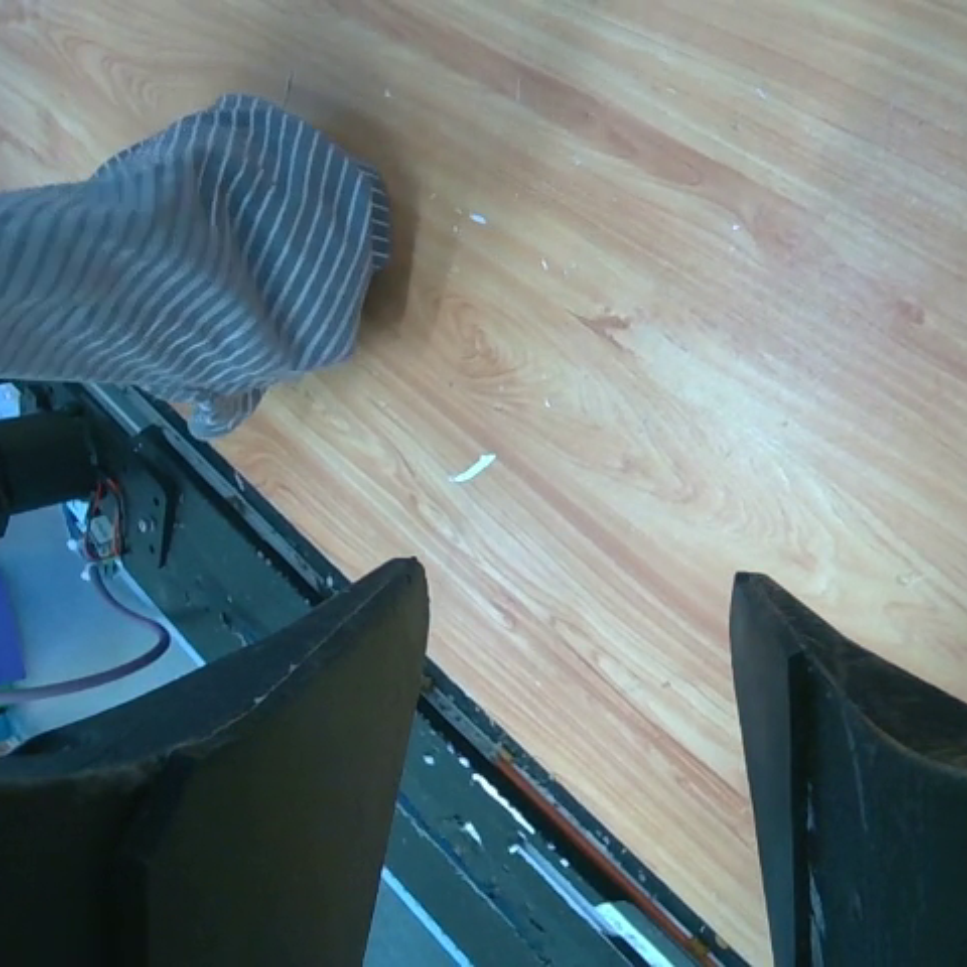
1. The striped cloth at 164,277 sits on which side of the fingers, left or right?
left
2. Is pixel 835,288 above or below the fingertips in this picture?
above
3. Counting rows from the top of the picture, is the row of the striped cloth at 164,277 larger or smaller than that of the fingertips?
smaller
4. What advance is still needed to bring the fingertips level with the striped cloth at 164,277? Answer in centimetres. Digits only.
18
